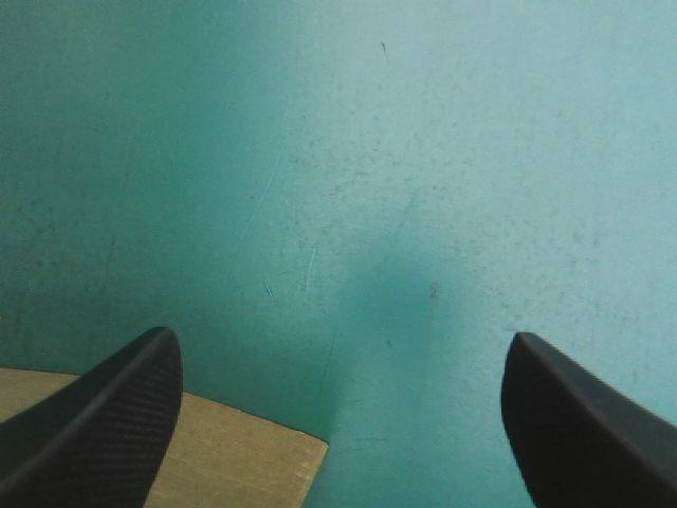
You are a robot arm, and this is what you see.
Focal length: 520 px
The camera is separated from point (520, 135) by 29.5 centimetres.
Point (384, 256) has a depth from the camera of 30.0 centimetres.
Looking through the camera, point (546, 427) is about 10.0 centimetres away.
Measured from the camera, the farther of point (619, 472) and point (585, 143) is point (585, 143).
As far as I can tell, point (586, 294) is 28.7 centimetres from the camera.
From the lens, point (181, 192) is about 31.6 centimetres away.
